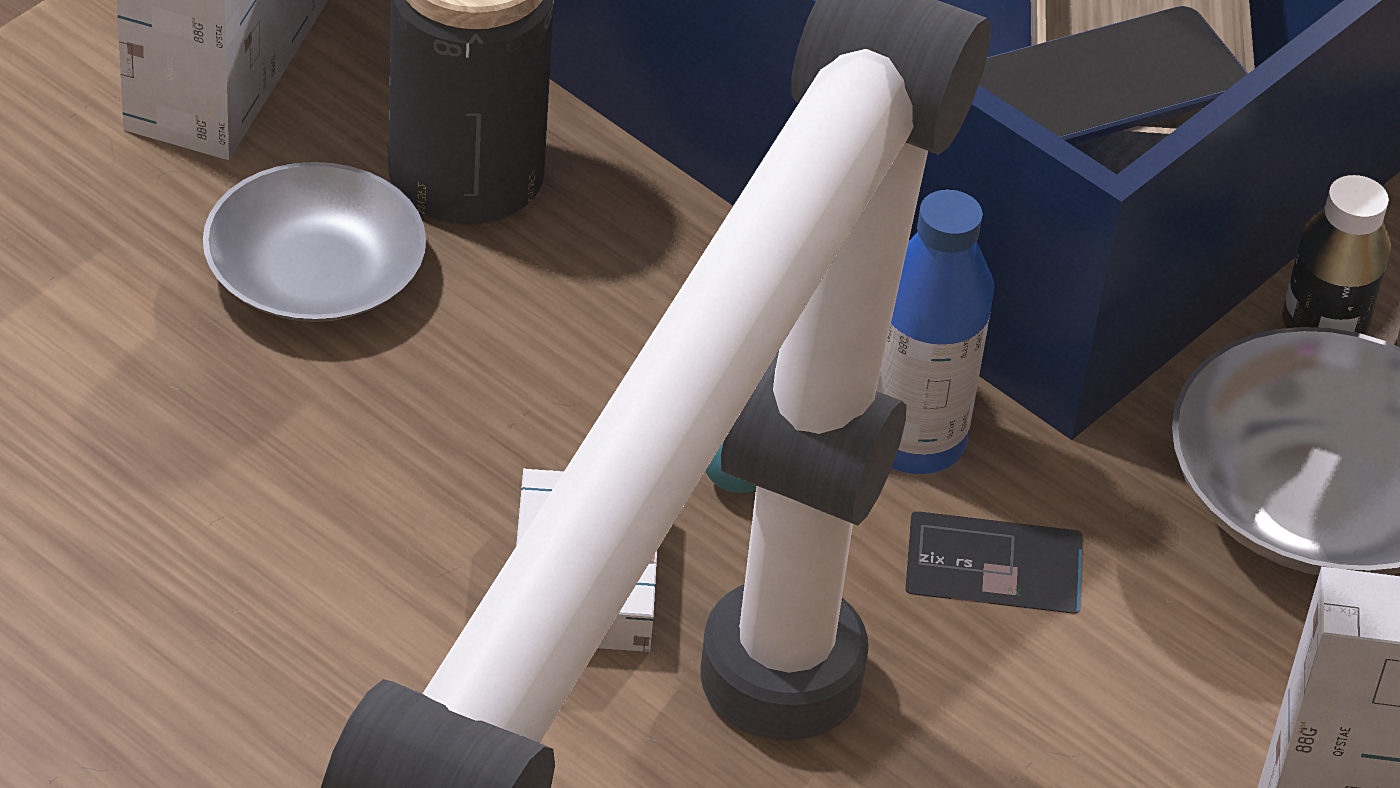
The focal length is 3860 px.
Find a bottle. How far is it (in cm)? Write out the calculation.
Location: (1340, 260)
Endpoints: (1324, 327), (1363, 176)
Apparent span = sqrt((1363 - 1324)^2 + (327 - 176)^2) = 156 px
True span ≈ 8.3 cm
Depth = focal length * true span / apparent span = 3860 * 8.3 / 156 = 205.4 cm
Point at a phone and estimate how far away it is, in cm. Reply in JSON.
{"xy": [1116, 74], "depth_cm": 208.4}
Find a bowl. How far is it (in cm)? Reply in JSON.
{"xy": [1298, 447], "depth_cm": 197.4}
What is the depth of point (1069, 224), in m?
1.883
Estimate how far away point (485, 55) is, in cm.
195.3
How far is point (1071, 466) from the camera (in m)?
1.959
